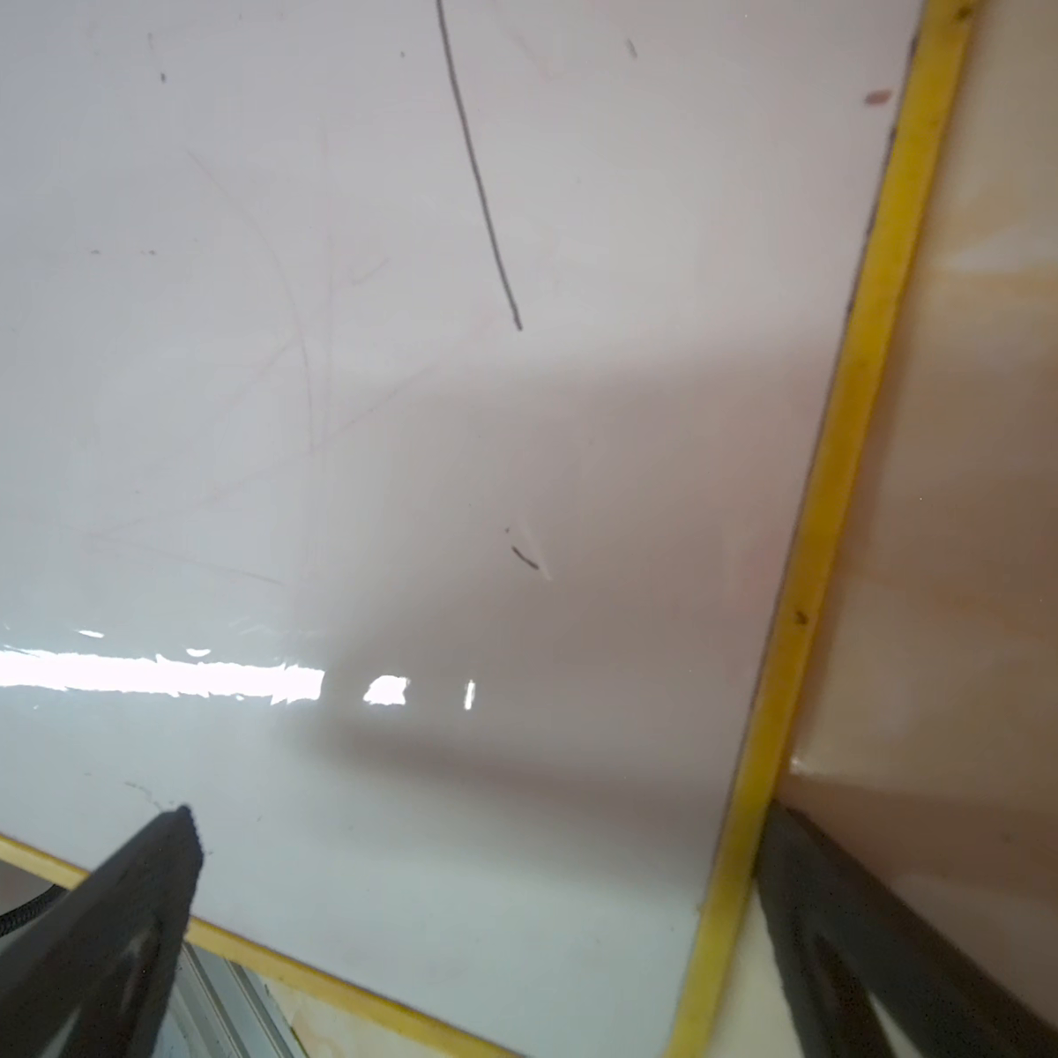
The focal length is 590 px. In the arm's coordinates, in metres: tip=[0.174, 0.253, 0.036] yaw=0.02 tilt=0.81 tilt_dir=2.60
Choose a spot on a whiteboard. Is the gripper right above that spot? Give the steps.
Whiteboard: pixel (189, 516)
Spot straight below the gripper: (548, 802)
Offset right in the image ≈ -0.066 m
Offset up in the image ≈ 0.048 m
Image right, in the arm's axes = (cos(yaw), sin(yaw)) = (cos(0.02), sin(0.02)) = (1.000, 0.020)
Image up, in the arm's axes = (-sin(yaw), cos(yaw)) = (-0.020, 1.000)
Move = offset right × image right + offset up × image up = -0.066 × (1.000, 0.020) + 0.048 × (-0.020, 1.000) = (-0.067, 0.047) m
Target = tip + move = (0.174, 0.253) + (-0.067, 0.047) = (0.107, 0.300) m
Length of the move = √((-0.067)² + 0.047²) = 0.082 m
Lined up (within 0.02 m)? 0.082 ≥ 0.02, so no
